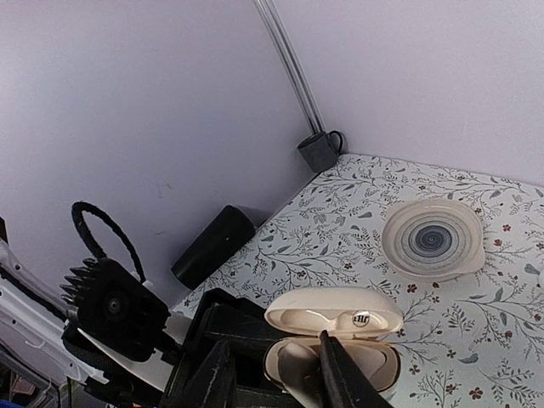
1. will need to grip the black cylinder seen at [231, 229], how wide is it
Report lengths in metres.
0.082 m
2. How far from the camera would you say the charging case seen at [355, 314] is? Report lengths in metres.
0.094 m
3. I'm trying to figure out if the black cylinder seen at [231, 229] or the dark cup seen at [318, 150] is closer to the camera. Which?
the black cylinder
